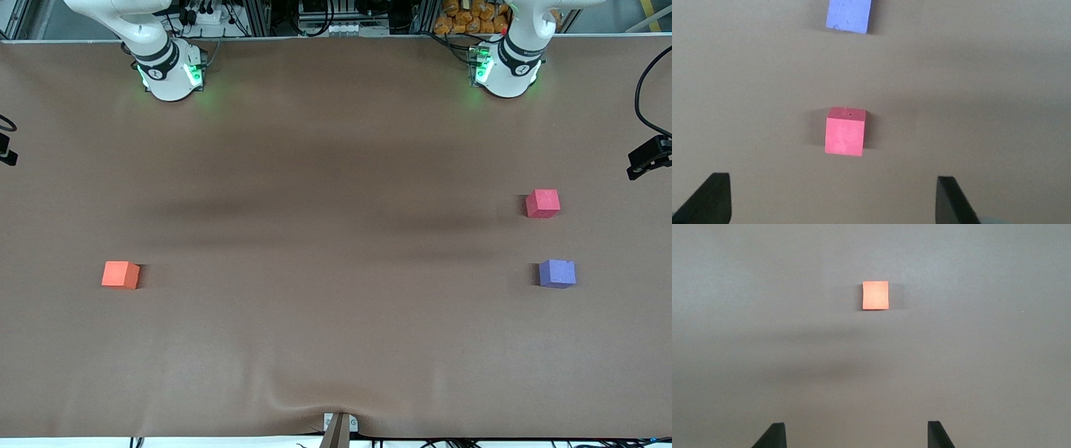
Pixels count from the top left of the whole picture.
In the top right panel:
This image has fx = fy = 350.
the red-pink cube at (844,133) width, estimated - 64 millimetres
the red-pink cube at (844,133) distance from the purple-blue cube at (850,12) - 189 millimetres
